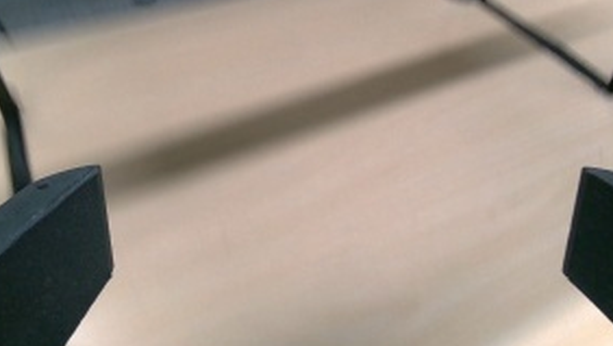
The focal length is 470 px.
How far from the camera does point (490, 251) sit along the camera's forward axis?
0.323 m

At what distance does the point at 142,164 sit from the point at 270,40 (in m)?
0.196

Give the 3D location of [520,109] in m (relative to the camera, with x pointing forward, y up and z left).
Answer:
(0.418, 0.056, -0.189)

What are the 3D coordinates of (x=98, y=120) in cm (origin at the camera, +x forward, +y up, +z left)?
(40.0, 4.5, 17.9)

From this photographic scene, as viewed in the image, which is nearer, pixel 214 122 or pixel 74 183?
pixel 74 183

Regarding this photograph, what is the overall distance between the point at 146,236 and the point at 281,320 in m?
0.112

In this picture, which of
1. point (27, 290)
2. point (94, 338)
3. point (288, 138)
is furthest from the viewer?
point (288, 138)

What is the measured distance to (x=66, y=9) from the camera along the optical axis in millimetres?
1579

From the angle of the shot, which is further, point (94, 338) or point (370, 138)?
point (370, 138)

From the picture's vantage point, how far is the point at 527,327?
11.42 inches

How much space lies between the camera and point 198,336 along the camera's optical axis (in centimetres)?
28.5

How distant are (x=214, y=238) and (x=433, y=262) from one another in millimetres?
149

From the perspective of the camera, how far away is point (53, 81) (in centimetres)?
43.3

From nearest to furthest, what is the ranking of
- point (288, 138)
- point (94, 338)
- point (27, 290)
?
point (27, 290), point (94, 338), point (288, 138)

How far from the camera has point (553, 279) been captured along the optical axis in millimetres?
310

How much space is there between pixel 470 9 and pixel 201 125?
0.336 meters

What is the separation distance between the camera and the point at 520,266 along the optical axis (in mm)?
315

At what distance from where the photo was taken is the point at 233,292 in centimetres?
30.4

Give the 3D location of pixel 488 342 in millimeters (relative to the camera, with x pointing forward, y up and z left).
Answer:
(284, -99, -106)

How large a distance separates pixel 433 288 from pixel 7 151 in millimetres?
341

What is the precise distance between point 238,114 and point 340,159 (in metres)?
0.101

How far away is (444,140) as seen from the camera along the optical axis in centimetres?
39.1

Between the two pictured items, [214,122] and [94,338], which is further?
[214,122]
